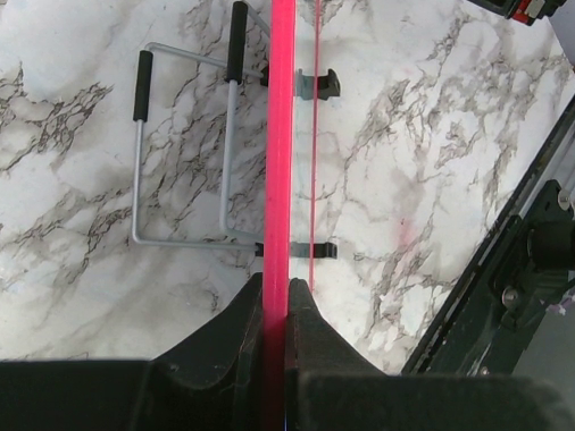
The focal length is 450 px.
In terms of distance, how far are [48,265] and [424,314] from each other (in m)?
0.364

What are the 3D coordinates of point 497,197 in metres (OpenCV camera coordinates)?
(0.262, -0.022, 0.550)

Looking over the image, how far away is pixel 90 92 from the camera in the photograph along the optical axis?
0.324 meters

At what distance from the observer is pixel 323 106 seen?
0.427m

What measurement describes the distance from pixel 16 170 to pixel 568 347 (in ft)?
2.258

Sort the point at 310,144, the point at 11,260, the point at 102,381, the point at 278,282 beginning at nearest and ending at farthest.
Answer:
the point at 102,381 → the point at 278,282 → the point at 11,260 → the point at 310,144

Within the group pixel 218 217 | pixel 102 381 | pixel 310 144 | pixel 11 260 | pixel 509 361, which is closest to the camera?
pixel 102 381

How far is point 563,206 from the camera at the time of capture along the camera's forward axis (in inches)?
23.88

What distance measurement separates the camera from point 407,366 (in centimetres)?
45.9

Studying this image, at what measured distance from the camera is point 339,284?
0.422 meters

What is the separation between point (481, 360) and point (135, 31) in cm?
49.5

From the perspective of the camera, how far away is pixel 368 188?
448 millimetres

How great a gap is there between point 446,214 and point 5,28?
0.437 metres

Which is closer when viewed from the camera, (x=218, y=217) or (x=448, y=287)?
(x=218, y=217)

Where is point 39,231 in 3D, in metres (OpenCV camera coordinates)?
(-0.168, 0.011, 0.301)

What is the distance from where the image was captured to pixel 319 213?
416mm

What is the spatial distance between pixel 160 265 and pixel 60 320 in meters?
0.077

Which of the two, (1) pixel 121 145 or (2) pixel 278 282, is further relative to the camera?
(1) pixel 121 145

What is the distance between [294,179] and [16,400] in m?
0.377

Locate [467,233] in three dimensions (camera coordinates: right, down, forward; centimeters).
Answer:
(21.2, 2.1, 51.8)

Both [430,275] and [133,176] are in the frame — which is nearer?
[133,176]

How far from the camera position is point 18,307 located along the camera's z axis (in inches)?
11.49

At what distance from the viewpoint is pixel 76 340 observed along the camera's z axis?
0.307 meters
